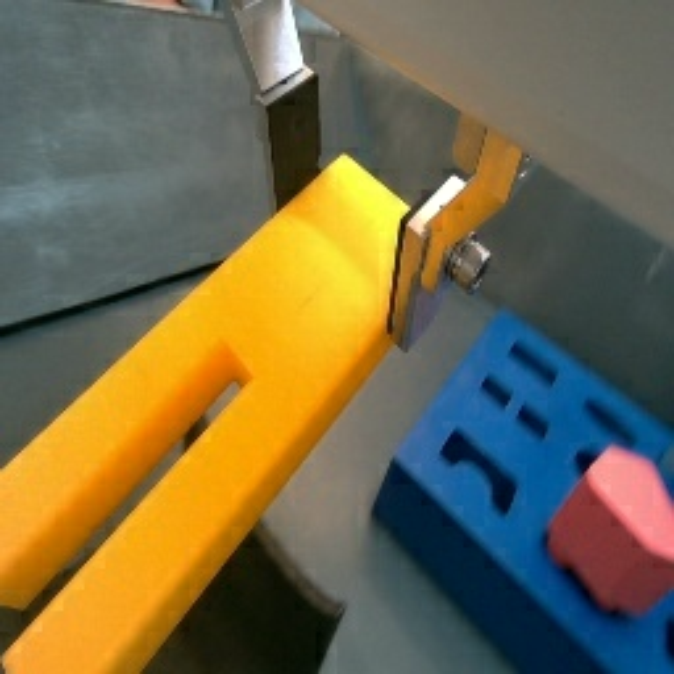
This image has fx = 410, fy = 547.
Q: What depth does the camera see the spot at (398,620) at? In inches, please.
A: 10 inches
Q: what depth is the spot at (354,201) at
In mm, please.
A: 143 millimetres
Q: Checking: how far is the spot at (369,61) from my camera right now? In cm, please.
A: 61 centimetres
